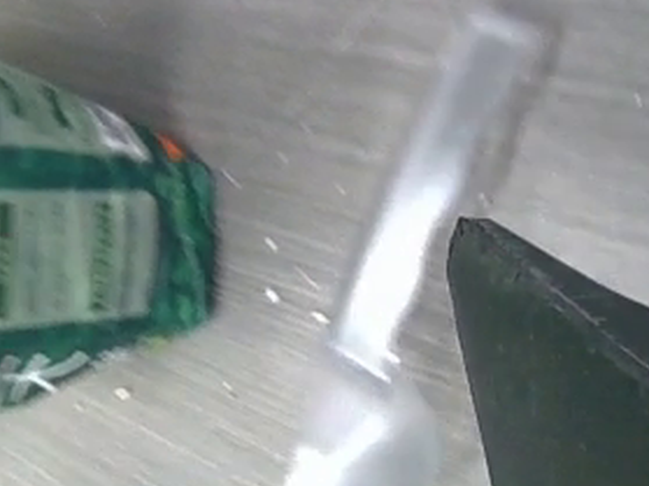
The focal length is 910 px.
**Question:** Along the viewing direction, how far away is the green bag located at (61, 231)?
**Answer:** Somewhere near 30.6cm.

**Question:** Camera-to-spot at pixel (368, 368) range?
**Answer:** Around 32.9cm.

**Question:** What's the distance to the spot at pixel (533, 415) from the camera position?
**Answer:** Looks like 11.6cm.

